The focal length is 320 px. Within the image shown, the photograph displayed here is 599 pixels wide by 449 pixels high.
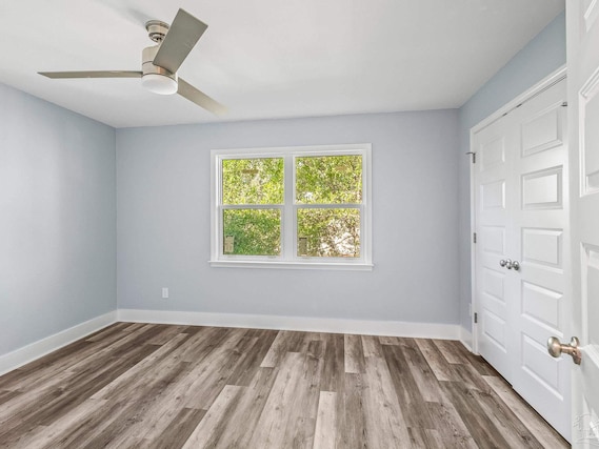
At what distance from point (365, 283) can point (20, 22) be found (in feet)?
11.5

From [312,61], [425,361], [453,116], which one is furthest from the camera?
[453,116]

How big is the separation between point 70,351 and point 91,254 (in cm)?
105

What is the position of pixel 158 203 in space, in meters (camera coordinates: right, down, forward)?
(-1.77, -0.26, 3.94)

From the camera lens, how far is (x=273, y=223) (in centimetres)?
385

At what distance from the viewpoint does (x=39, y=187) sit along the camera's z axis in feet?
9.84

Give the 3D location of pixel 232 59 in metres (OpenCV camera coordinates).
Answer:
(-0.50, -1.23, 2.35)

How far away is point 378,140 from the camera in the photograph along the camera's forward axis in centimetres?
357

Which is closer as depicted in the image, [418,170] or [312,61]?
[312,61]

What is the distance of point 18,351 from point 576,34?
4097 mm

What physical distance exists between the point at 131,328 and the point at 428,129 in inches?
162

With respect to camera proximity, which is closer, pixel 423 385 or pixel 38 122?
pixel 423 385

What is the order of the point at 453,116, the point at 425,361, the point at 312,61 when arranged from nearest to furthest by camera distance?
1. the point at 312,61
2. the point at 425,361
3. the point at 453,116

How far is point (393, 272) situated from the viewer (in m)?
3.56

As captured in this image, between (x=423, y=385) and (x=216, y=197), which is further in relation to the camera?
(x=216, y=197)

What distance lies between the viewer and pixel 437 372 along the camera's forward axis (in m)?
2.70

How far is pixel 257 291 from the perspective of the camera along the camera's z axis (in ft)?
12.4

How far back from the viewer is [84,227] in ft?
11.6

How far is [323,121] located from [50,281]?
3314 mm

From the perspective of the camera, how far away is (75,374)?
263 centimetres

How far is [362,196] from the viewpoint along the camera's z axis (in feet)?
12.0

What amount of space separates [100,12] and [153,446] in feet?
8.19

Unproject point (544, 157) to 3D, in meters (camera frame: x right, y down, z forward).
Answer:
(1.55, -0.42, 2.02)
